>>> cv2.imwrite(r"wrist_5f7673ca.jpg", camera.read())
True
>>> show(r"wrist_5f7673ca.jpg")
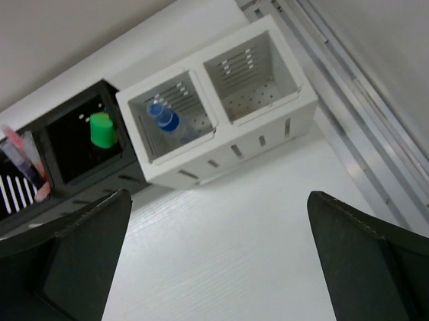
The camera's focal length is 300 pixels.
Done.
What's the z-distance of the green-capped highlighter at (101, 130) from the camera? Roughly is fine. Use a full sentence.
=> In this image, the depth of the green-capped highlighter at (101, 130) is roughly 313 millimeters.
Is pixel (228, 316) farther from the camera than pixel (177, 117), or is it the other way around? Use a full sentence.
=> Between pixel (228, 316) and pixel (177, 117), the more distant from the lens is pixel (228, 316).
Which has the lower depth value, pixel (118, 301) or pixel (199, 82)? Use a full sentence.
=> In the depth comparison of pixel (118, 301) and pixel (199, 82), the closer one is pixel (199, 82).
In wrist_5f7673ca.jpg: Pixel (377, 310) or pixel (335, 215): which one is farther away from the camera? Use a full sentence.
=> Between pixel (377, 310) and pixel (335, 215), the greater distance from the camera belongs to pixel (335, 215).
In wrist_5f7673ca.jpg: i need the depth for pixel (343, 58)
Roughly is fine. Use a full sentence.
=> The depth of pixel (343, 58) is 432 millimeters.
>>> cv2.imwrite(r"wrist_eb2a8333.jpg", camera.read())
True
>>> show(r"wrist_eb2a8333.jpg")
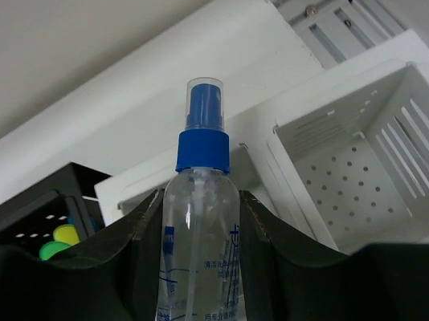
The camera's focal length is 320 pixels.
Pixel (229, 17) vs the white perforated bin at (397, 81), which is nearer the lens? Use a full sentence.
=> Out of pixel (229, 17) and the white perforated bin at (397, 81), closest to the camera is the white perforated bin at (397, 81).
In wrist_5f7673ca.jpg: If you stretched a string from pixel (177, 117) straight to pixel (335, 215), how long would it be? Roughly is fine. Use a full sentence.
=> The distance of pixel (177, 117) from pixel (335, 215) is about 232 millimeters.
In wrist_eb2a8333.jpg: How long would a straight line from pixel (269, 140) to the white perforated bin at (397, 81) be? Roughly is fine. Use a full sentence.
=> The distance separating pixel (269, 140) and the white perforated bin at (397, 81) is roughly 77 millimeters.
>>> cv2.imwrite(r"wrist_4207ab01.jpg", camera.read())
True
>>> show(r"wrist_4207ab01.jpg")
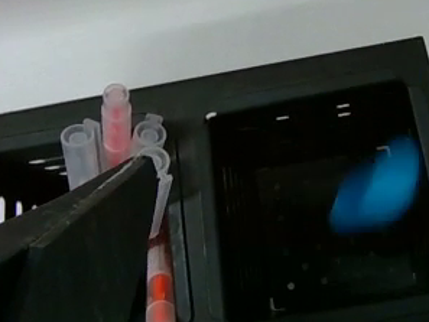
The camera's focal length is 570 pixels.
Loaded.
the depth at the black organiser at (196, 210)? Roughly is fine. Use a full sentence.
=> As far as I can tell, the black organiser at (196, 210) is 206 millimeters from the camera.
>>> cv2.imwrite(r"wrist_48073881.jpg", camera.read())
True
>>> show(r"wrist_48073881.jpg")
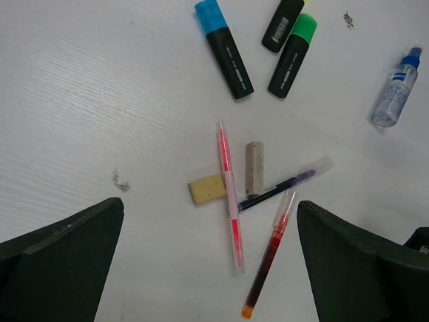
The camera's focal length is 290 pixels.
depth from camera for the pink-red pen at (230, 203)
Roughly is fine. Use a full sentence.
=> The pink-red pen at (230, 203) appears at a camera distance of 284 millimeters.
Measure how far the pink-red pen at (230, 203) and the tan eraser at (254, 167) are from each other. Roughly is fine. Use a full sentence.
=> The direct distance between the pink-red pen at (230, 203) and the tan eraser at (254, 167) works out to 45 millimeters.
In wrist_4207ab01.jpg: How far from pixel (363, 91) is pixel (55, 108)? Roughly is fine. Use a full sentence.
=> The distance separating pixel (55, 108) and pixel (363, 91) is roughly 118 millimeters.
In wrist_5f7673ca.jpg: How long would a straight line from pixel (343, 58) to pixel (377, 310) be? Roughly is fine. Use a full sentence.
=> The actual distance between pixel (343, 58) and pixel (377, 310) is close to 421 millimeters.
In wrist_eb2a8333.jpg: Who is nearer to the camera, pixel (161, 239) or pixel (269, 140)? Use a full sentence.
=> Of pixel (161, 239) and pixel (269, 140), nearest the camera position is pixel (161, 239).
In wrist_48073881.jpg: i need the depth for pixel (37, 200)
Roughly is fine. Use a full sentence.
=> The range from the camera to pixel (37, 200) is 242 millimeters.
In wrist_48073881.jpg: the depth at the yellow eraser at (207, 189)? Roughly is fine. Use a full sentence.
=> The picture puts the yellow eraser at (207, 189) at a depth of 280 millimeters.
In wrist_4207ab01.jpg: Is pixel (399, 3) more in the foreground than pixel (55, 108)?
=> No.
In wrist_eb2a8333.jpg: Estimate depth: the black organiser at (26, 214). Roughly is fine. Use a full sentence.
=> The picture puts the black organiser at (26, 214) at a depth of 178 millimeters.
